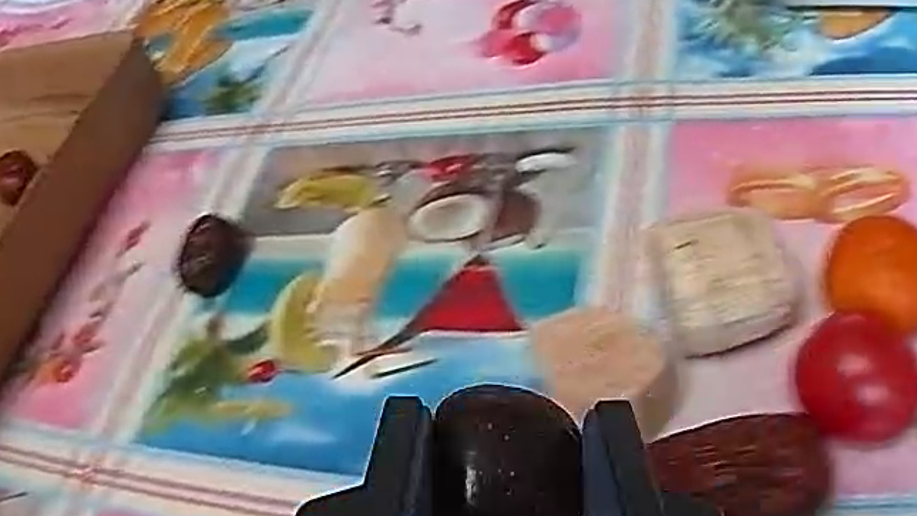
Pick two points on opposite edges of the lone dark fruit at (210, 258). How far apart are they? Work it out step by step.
Physical size ≈ 2.8 cm
Opposite edges: (192, 296), (230, 218)
Size in the image = sqrt((230 - 192)^2 + (296 - 218)^2) = 87 px
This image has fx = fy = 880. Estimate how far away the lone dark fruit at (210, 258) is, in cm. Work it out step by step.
Depth = focal length * physical size / size in the image = 880 * 2.8 / 87 = 28.3 cm
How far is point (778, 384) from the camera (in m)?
0.203
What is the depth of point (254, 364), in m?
0.248
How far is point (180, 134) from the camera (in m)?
0.346
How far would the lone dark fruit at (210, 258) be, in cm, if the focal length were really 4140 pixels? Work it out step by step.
Depth = focal length * physical size / size in the image = 4140 * 2.8 / 87 = 133.2 cm
